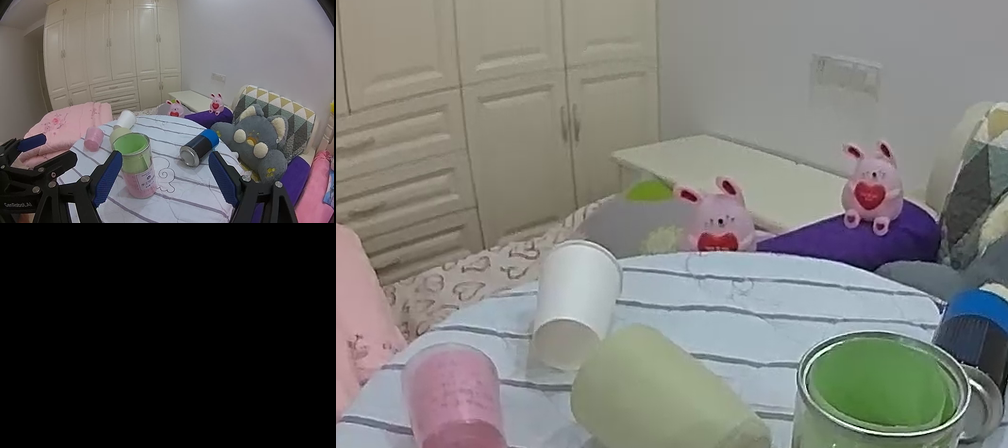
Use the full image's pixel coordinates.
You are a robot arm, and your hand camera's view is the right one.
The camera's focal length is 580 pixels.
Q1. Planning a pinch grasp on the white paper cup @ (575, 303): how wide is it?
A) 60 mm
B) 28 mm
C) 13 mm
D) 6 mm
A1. A)

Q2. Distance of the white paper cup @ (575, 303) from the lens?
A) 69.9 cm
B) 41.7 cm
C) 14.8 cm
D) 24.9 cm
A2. B)

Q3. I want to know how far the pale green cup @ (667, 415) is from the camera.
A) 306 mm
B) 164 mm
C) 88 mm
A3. A)

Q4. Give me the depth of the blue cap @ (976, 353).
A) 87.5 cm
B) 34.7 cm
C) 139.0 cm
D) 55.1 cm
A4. B)

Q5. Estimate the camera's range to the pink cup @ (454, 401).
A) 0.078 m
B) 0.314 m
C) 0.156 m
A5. B)

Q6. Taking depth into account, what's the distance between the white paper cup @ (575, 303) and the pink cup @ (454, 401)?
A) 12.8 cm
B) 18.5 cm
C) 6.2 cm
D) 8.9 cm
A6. A)

